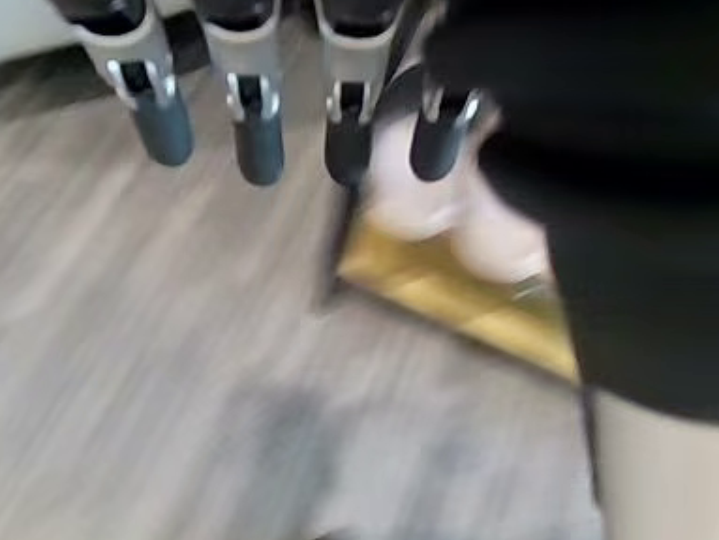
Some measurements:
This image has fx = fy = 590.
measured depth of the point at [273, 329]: 788 millimetres.
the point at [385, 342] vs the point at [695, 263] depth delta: 757 millimetres.
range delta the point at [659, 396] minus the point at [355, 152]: -95 millimetres.
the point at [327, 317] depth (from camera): 819 millimetres.
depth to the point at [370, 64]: 176 millimetres.
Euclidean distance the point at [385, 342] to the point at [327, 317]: 90 millimetres.
